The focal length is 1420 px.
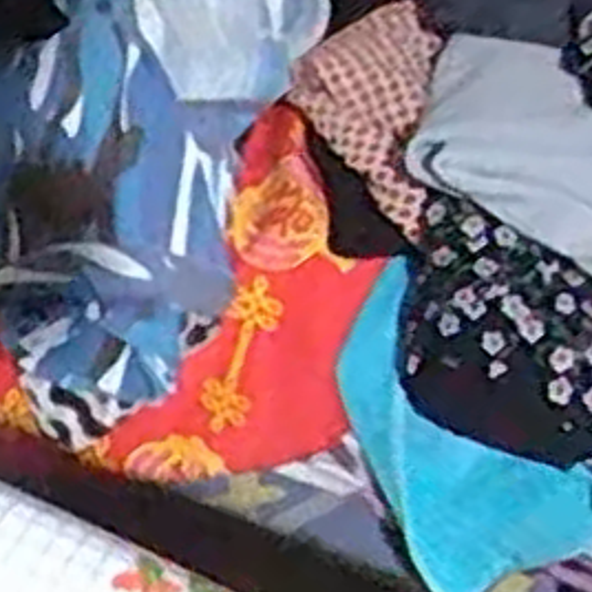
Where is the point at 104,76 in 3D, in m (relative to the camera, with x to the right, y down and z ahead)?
(-0.093, -0.107, 0.691)

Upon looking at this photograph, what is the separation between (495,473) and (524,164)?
0.15 metres

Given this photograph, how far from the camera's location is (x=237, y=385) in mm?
724

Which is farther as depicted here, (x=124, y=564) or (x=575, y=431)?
(x=575, y=431)

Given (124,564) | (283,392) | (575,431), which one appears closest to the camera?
(124,564)

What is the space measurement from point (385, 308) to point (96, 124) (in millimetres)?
164

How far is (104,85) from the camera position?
0.69 m

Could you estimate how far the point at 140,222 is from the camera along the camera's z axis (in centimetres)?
66.0

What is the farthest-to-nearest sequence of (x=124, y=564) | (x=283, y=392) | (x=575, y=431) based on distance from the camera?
(x=283, y=392), (x=575, y=431), (x=124, y=564)

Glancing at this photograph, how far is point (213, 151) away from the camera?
2.229 feet

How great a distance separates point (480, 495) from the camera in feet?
2.29

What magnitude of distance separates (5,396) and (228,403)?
131mm

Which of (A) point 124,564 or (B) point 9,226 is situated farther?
(B) point 9,226

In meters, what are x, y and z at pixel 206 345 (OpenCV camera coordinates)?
(-0.045, 0.025, 0.719)

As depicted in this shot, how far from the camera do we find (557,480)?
2.206 feet

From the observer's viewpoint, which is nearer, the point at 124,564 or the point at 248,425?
the point at 124,564

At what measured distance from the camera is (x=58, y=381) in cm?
69.9

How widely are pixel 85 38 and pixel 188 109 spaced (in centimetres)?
7.6

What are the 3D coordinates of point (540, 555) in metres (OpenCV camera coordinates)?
(0.122, 0.130, 0.721)

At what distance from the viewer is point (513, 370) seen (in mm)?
654

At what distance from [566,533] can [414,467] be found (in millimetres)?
79

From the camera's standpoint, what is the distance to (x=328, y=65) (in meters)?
0.74

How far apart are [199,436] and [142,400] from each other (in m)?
0.06
